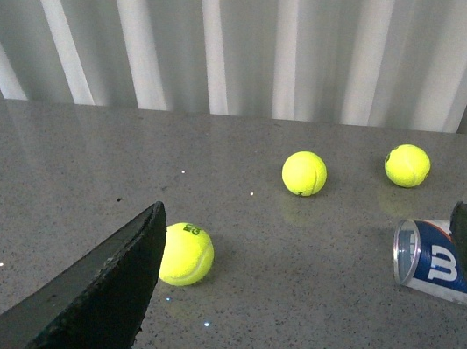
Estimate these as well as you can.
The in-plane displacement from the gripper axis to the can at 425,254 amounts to 15.2 centimeters to the right and 21.6 centimeters down.
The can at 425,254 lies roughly 32.0 centimeters from the fingertips.
